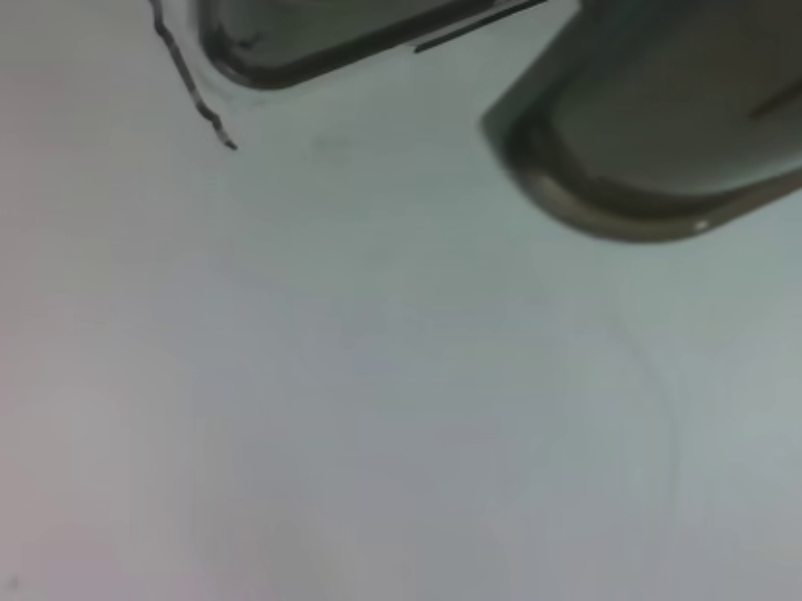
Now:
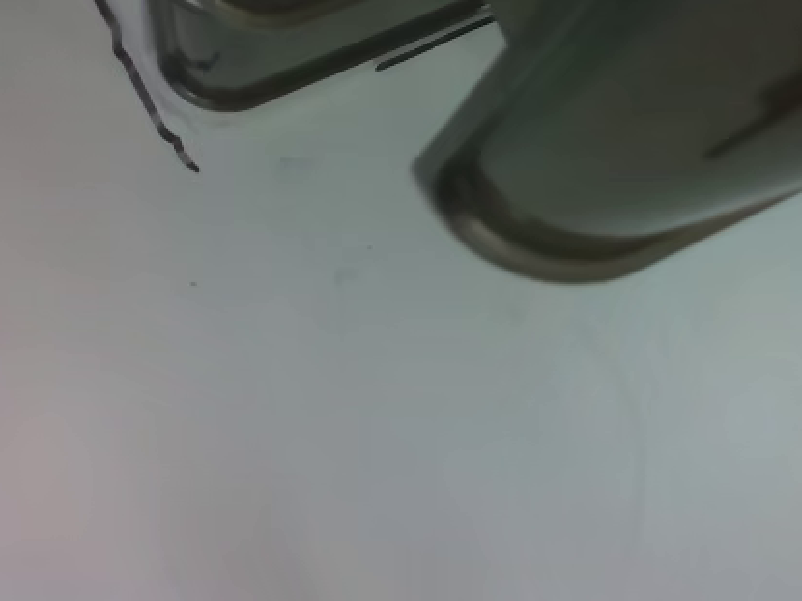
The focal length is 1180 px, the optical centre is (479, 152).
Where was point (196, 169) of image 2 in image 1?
[234, 147]
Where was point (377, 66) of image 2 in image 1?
[416, 48]
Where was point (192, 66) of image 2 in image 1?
[233, 45]
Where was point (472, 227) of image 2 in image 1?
[542, 182]
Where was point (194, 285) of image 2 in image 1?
[229, 262]
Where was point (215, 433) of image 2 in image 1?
[247, 412]
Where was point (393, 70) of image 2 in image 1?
[430, 53]
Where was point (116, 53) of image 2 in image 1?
[157, 30]
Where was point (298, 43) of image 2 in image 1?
[341, 21]
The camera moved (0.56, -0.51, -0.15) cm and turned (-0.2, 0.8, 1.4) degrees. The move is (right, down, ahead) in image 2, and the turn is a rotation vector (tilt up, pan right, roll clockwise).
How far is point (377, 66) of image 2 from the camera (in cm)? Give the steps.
In image 1: (416, 48)
Lens distortion: small
Corrected for the turn = (416, 48) rotated by (0.2, -0.8, -1.4) degrees = (397, 46)
Disparity in x = 397 - 377 = 20 px
Pixels from centre = 397 - 479 = -82 px
Depth = (focal length * move right - pixels from centre * move ahead) / disparity = (1180 * 0.56 - (-82) * (-0.15)) / 20 = (660.8 - 12.3) / 20 = 648.5 / 20 = 32.4 cm
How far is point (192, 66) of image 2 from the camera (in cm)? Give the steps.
In image 1: (233, 45)
Lens distortion: small
Corrected for the turn = (233, 45) rotated by (0.2, -0.8, -1.4) degrees = (213, 47)
Disparity in x = 213 - 192 = 21 px
Pixels from centre = 213 - 479 = -266 px
Depth = (focal length * move right - pixels from centre * move ahead) / disparity = (1180 * 0.56 - (-266) * (-0.15)) / 21 = (660.8 - 39.9) / 21 = 620.9 / 21 = 29.6 cm
